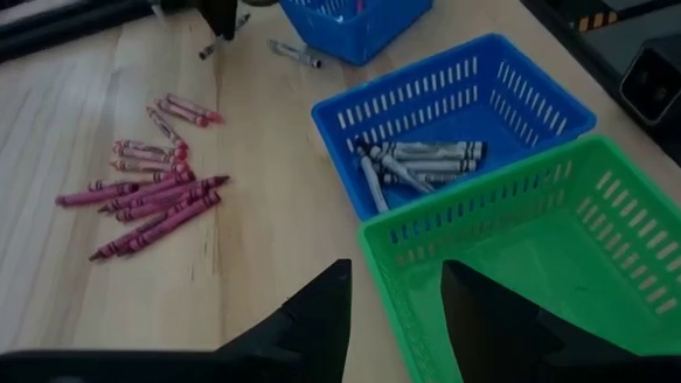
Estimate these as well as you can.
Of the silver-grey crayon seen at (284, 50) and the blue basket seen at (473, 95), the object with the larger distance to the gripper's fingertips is the silver-grey crayon.
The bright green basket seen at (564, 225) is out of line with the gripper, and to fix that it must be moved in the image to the left.
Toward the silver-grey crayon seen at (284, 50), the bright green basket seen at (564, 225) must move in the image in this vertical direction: up.
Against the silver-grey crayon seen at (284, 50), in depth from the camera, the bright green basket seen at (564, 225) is closer.
